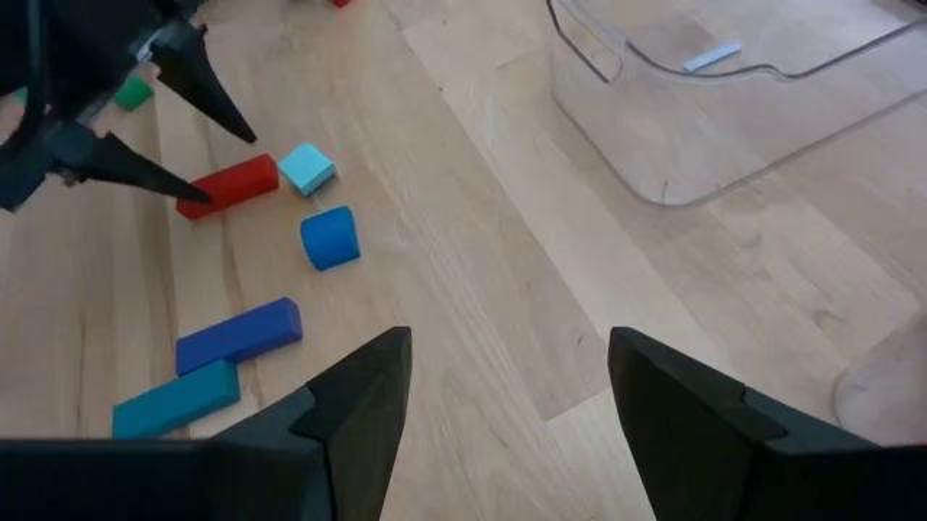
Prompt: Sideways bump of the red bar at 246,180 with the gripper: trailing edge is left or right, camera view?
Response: right

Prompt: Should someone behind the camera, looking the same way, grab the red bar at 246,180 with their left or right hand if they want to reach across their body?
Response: right

